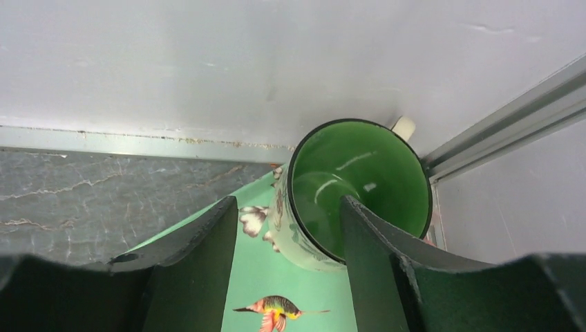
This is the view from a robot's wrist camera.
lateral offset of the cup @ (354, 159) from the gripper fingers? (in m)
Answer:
Right by 0.056 m.
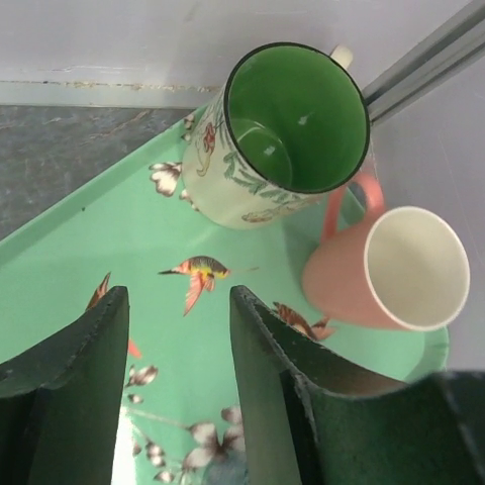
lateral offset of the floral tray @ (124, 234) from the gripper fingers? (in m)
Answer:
Left by 0.046 m.
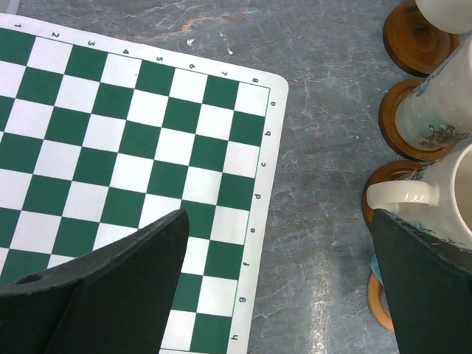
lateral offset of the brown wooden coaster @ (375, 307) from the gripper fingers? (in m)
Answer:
Right by 0.104 m.
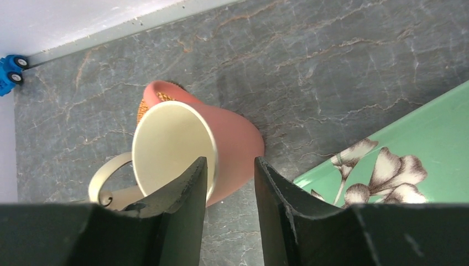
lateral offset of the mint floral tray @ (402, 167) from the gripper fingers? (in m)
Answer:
Right by 0.131 m.
